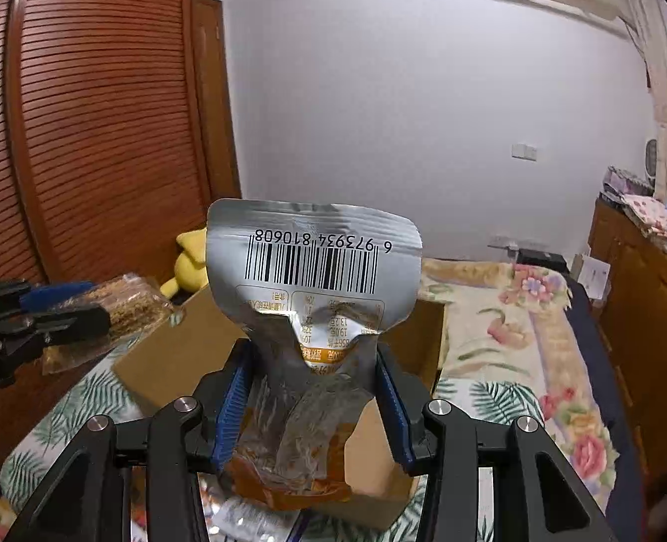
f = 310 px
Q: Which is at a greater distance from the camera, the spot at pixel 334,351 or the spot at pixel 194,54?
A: The spot at pixel 194,54 is farther.
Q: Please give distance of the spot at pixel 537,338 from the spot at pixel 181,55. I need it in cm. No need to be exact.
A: Roughly 158 cm in a straight line.
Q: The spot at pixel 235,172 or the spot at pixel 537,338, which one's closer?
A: The nearer one is the spot at pixel 537,338.
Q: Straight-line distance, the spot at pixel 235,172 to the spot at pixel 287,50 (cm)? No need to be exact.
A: Best guess: 95 cm.
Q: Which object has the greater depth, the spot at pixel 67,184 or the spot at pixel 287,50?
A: The spot at pixel 287,50, it's more distant.
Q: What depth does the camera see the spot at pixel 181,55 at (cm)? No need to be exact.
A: Roughly 83 cm.
